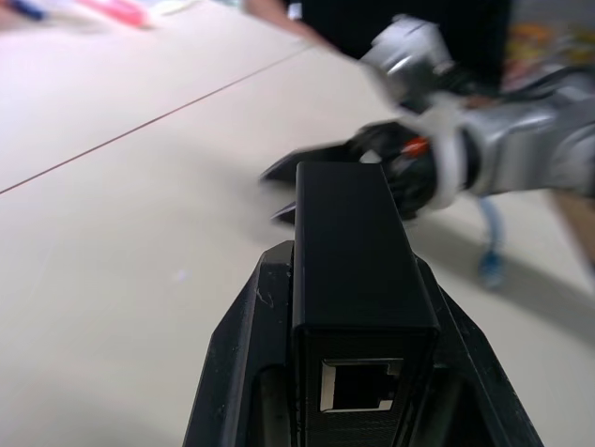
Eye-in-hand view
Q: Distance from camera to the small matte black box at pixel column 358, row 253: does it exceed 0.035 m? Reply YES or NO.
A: YES.
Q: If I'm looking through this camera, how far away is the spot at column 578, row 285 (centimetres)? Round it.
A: 29 cm.
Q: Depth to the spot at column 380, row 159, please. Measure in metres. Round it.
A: 0.22 m.
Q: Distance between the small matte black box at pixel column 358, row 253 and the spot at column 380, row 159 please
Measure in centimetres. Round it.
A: 17 cm.
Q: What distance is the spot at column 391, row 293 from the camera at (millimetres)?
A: 61 mm.
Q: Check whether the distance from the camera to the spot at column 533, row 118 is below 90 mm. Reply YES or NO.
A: NO.
